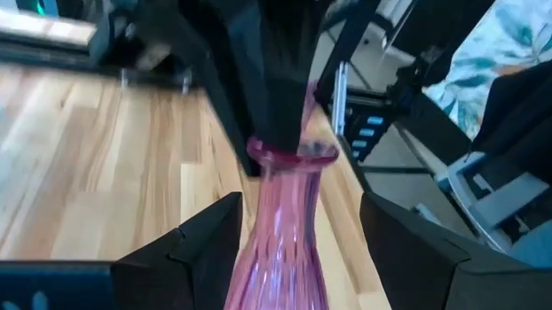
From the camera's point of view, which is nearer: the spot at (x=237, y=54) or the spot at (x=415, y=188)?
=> the spot at (x=237, y=54)
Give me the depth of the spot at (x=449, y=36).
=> 61.1 cm
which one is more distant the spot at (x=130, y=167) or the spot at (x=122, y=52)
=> the spot at (x=130, y=167)
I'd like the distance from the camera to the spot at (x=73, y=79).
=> 50.2 cm
